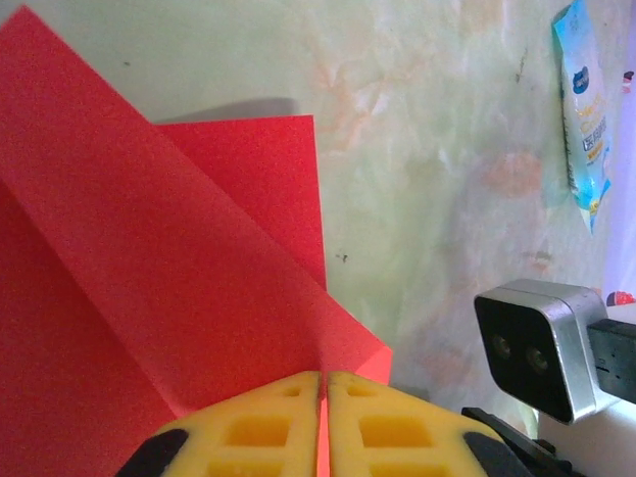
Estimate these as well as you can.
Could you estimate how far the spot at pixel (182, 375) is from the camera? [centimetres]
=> 7.7cm
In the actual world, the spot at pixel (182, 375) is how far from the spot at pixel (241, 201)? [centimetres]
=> 3.7cm
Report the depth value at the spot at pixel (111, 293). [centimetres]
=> 7.1cm
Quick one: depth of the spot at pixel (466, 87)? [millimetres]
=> 181mm
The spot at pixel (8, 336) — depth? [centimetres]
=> 6.4cm
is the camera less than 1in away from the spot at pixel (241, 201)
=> no
